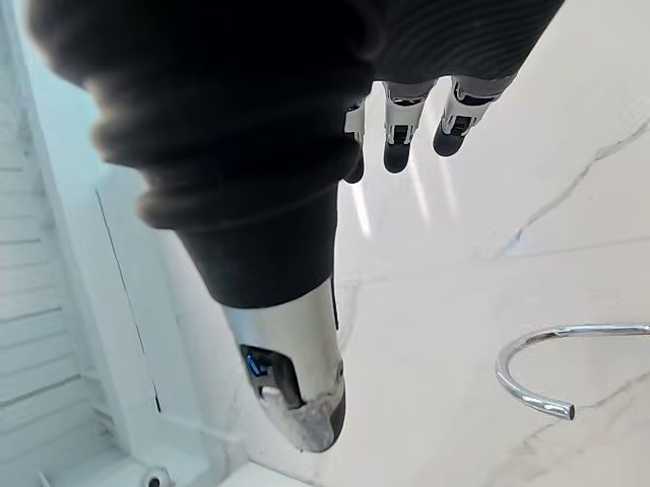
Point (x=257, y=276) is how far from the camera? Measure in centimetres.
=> 6.0
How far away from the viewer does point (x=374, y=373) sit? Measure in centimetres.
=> 72.5
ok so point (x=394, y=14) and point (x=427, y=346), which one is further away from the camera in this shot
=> point (x=427, y=346)
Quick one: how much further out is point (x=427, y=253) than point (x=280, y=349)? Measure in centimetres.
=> 55.6
